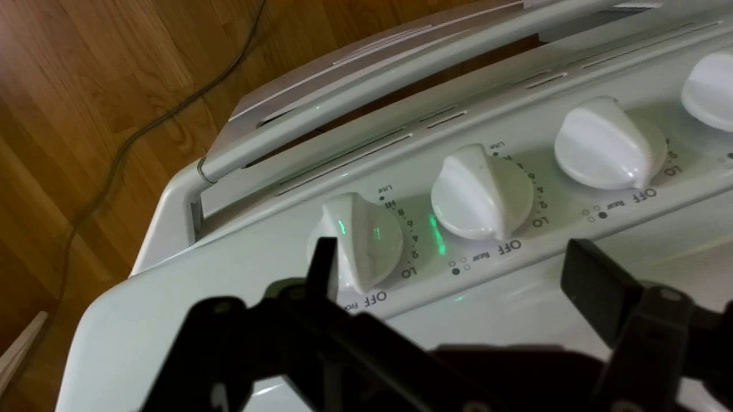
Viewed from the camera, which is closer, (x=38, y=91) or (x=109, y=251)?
(x=38, y=91)

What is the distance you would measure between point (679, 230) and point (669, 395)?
0.152 m

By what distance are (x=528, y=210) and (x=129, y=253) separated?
1.221m

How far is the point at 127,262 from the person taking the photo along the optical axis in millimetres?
1177

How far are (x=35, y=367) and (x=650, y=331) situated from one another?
1684 mm

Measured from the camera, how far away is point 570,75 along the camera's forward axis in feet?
0.979

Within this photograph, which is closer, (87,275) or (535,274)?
(535,274)

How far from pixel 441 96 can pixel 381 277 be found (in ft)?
0.702

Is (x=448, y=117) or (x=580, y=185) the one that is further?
(x=448, y=117)

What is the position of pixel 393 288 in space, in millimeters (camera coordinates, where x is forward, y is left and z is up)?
(208, -12, -40)

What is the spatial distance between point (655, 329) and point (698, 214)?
13.6 cm

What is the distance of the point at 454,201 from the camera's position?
0.213 metres

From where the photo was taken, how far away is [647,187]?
8.16 inches

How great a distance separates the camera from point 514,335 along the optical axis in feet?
0.604

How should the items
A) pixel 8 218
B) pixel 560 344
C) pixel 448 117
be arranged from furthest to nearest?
pixel 8 218 → pixel 448 117 → pixel 560 344

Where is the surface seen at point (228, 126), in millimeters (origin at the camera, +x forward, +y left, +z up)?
(668, 225, 128)

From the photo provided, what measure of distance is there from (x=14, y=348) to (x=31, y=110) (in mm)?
621

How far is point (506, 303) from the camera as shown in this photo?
0.192 meters

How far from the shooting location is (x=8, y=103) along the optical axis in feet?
3.175

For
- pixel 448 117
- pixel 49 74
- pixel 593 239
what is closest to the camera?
pixel 593 239

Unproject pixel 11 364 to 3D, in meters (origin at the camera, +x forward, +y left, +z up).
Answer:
(1.086, 0.923, -0.405)

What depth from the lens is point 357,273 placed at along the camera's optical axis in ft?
0.643

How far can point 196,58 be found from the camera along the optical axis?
972 millimetres
